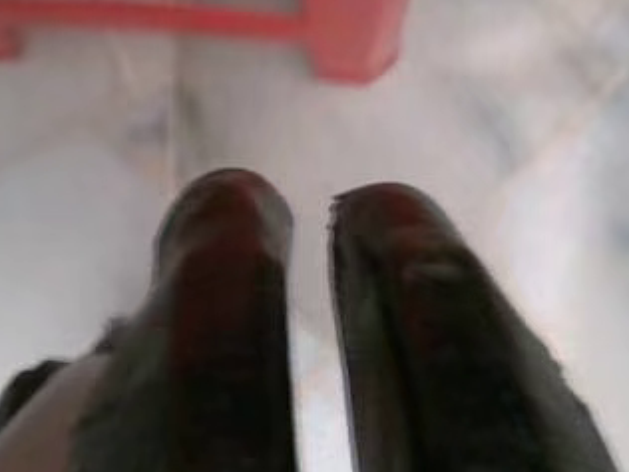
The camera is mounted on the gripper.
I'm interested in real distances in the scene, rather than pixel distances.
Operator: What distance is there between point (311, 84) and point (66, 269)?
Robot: 238 millimeters
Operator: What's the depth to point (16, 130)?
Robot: 605 millimeters
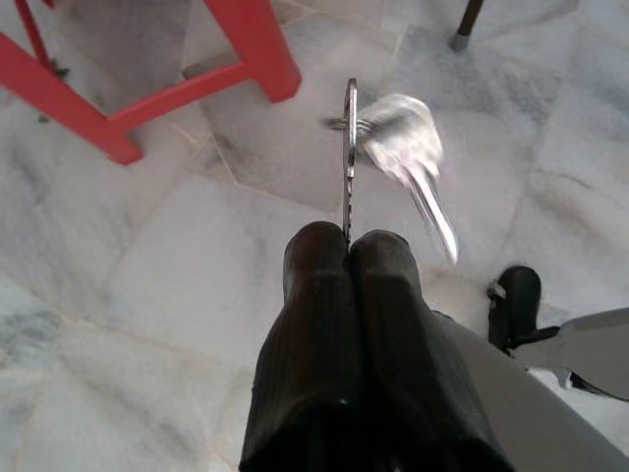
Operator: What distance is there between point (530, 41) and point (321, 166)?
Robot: 397 millimeters
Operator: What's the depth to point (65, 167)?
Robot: 669 millimeters
